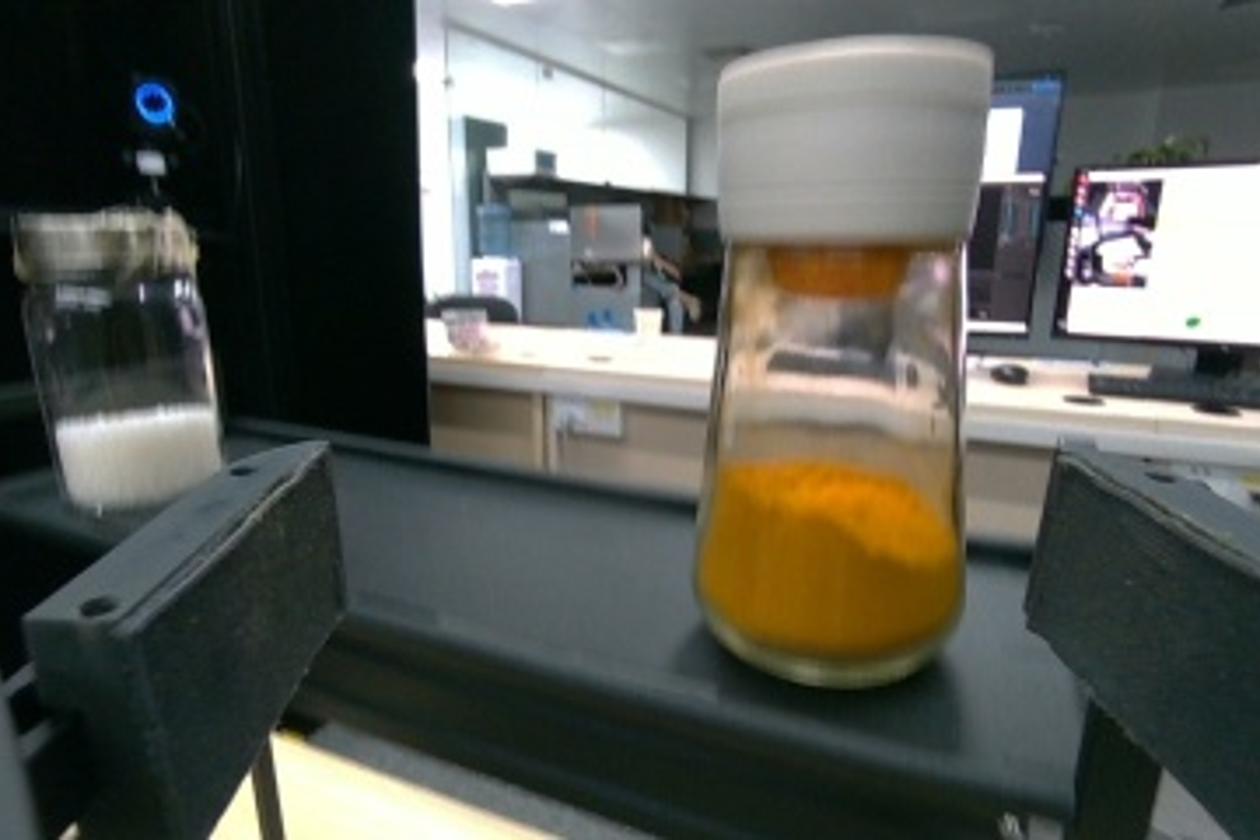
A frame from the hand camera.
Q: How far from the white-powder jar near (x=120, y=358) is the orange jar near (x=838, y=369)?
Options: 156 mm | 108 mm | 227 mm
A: 227 mm
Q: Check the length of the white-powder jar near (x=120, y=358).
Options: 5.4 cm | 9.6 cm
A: 9.6 cm
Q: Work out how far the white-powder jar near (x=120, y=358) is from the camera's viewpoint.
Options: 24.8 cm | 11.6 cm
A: 24.8 cm
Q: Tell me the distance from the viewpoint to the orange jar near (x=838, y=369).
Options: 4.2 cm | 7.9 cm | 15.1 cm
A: 15.1 cm
